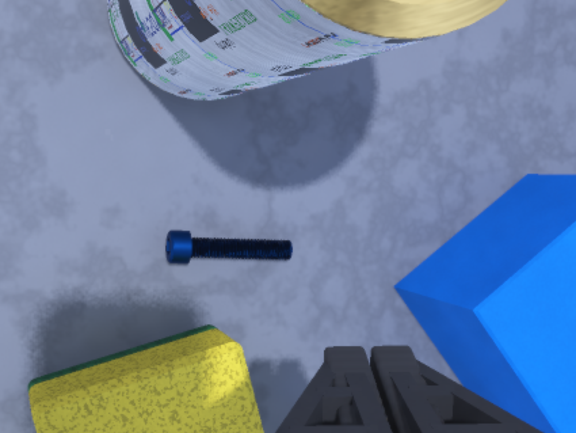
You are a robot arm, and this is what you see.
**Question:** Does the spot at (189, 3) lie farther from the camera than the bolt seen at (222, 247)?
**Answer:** No

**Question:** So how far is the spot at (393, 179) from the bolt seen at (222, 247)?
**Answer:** About 0.058 m

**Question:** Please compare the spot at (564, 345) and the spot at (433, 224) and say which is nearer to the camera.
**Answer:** The spot at (564, 345)

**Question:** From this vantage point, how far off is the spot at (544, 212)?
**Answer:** About 0.256 m

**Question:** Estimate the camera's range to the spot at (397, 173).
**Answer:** About 0.275 m

